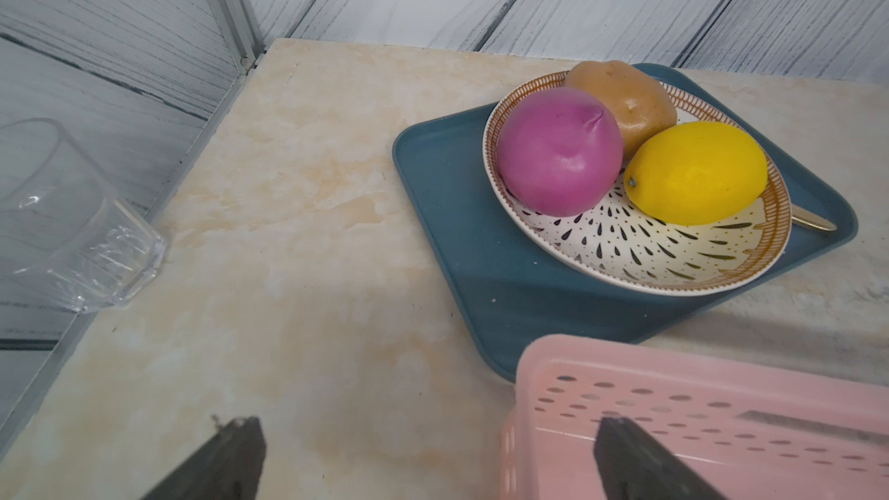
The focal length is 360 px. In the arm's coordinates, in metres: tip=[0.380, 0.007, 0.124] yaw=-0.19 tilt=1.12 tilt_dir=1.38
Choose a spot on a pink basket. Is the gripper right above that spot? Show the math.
Pink basket: at (726, 384)
Where the gripper would land: (409, 460)
Offset right in the image ≈ 0.115 m
Offset up in the image ≈ 0.015 m
Image right, in the arm's axes = (cos(yaw), sin(yaw)) = (cos(-0.19), sin(-0.19)) = (0.982, -0.189)
Image up, in the arm's axes = (-sin(yaw), cos(yaw)) = (0.189, 0.982)
Move = offset right × image right + offset up × image up = 0.115 × (0.982, -0.189) + 0.015 × (0.189, 0.982) = (0.116, -0.007) m
Target = tip + move = (0.380, 0.007) + (0.116, -0.007) = (0.496, 0.000) m
Length of the move = √(0.116² + (-0.007)²) = 0.116 m
Lined up (within 0.02 m)? 0.116 ≥ 0.02, so no
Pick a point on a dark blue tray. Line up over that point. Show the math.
Dark blue tray: at (449, 196)
Where the gripper would land: (409, 460)
Offset right in the image ≈ 0.031 m
Offset up in the image ≈ 0.163 m
Image right, in the arm's axes = (cos(yaw), sin(yaw)) = (cos(-0.19), sin(-0.19)) = (0.982, -0.189)
Image up, in the arm's axes = (-sin(yaw), cos(yaw)) = (0.189, 0.982)
Move = offset right × image right + offset up × image up = 0.031 × (0.982, -0.189) + 0.163 × (0.189, 0.982) = (0.061, 0.154) m
Target = tip + move = (0.380, 0.007) + (0.061, 0.154) = (0.441, 0.161) m
Length of the move = √(0.061² + 0.154²) = 0.166 m
Lined up already (within 0.02 m)? 0.166 ≥ 0.02, so no
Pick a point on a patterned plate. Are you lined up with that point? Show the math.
Patterned plate: at (643, 240)
Where the gripper would land: (409, 460)
Offset right in the image ≈ 0.162 m
Offset up in the image ≈ 0.120 m
Image right, in the arm's axes = (cos(yaw), sin(yaw)) = (cos(-0.19), sin(-0.19)) = (0.982, -0.189)
Image up, in the arm's axes = (-sin(yaw), cos(yaw)) = (0.189, 0.982)
Move = offset right × image right + offset up × image up = 0.162 × (0.982, -0.189) + 0.120 × (0.189, 0.982) = (0.182, 0.087) m
Target = tip + move = (0.380, 0.007) + (0.182, 0.087) = (0.562, 0.094) m
Length of the move = √(0.182² + 0.087²) = 0.202 m
Lined up (within 0.02 m)? 0.202 ≥ 0.02, so no
